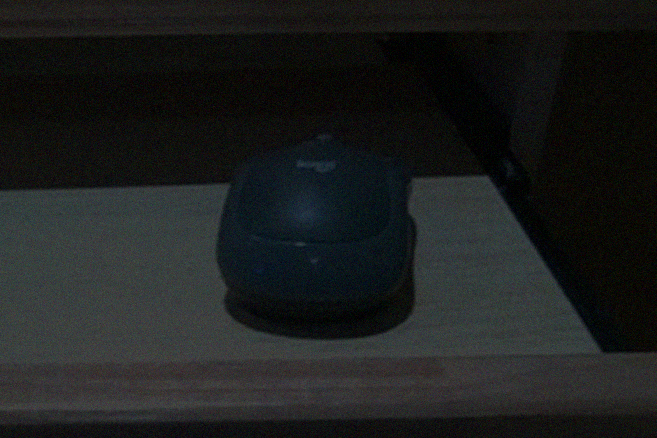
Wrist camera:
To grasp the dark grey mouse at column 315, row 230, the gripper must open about 6 centimetres.
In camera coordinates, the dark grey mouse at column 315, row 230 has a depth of 25 centimetres.
